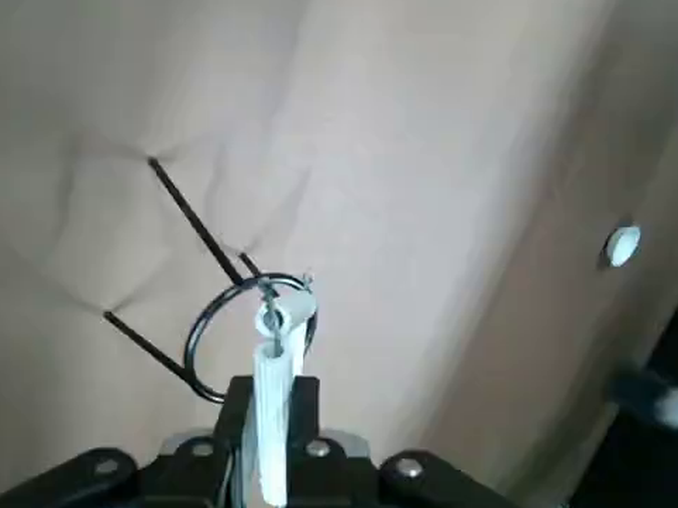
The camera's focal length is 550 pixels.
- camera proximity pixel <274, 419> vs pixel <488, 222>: pixel <274, 419>
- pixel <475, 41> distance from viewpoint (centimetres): 47.8
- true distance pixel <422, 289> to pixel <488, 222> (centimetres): 10.9
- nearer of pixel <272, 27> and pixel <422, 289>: pixel <272, 27>
